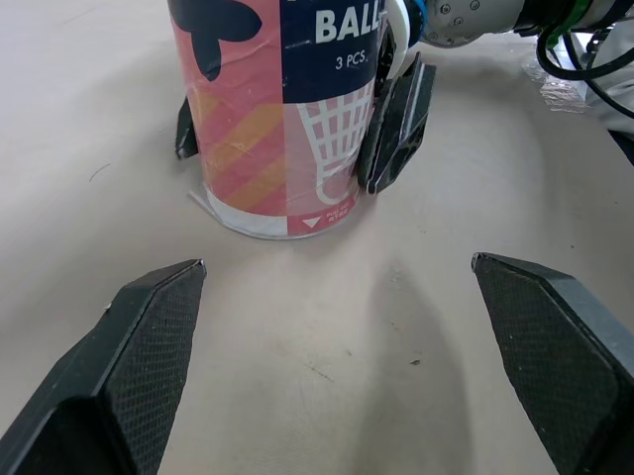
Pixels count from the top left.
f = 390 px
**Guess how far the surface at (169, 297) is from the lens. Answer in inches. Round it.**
3 inches.

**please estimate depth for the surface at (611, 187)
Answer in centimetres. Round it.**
16 centimetres.

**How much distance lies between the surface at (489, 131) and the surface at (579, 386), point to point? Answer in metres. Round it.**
0.16 metres.

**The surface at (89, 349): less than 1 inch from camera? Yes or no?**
No.

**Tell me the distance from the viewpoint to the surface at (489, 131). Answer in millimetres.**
194 millimetres.

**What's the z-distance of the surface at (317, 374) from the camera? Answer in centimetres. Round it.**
10 centimetres.

